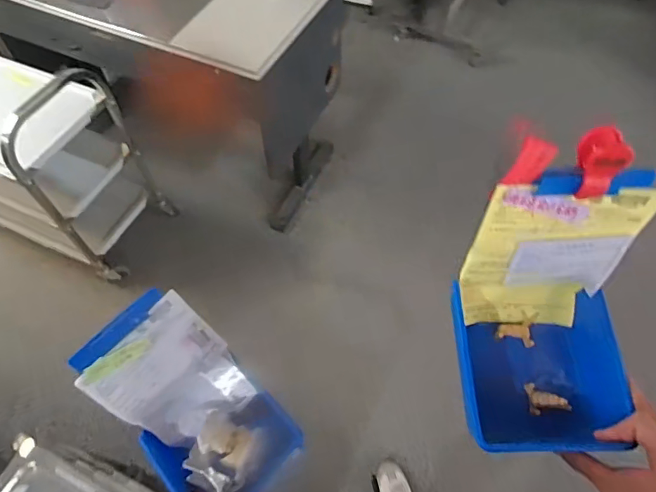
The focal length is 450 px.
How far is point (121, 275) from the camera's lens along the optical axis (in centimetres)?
170.1

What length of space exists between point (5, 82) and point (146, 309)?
1.402 metres

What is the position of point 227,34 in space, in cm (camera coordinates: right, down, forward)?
(-34.4, -72.3, 155.5)

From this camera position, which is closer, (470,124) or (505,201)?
(505,201)

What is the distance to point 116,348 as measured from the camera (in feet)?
1.730

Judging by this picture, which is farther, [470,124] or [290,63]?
[470,124]

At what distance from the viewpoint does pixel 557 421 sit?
0.479 metres

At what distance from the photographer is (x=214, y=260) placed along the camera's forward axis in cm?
204.6

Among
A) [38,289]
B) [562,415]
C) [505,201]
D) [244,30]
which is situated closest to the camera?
[505,201]

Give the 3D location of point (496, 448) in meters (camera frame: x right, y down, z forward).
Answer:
(0.158, 0.190, 0.426)

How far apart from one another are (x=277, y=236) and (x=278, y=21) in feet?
2.779

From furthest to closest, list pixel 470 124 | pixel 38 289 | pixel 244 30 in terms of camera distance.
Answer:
pixel 470 124, pixel 38 289, pixel 244 30

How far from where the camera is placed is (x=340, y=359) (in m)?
2.039

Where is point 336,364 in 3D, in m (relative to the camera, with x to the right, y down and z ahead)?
(0.038, 0.532, 2.038)

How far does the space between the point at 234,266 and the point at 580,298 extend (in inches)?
66.25

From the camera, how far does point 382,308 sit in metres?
2.006

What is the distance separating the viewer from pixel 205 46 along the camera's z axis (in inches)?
61.14

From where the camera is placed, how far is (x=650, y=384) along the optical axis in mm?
1577

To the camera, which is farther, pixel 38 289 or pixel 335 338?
pixel 335 338

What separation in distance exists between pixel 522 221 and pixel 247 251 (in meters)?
1.705

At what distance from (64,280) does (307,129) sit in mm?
1102

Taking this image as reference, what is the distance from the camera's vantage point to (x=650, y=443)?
1.316 ft
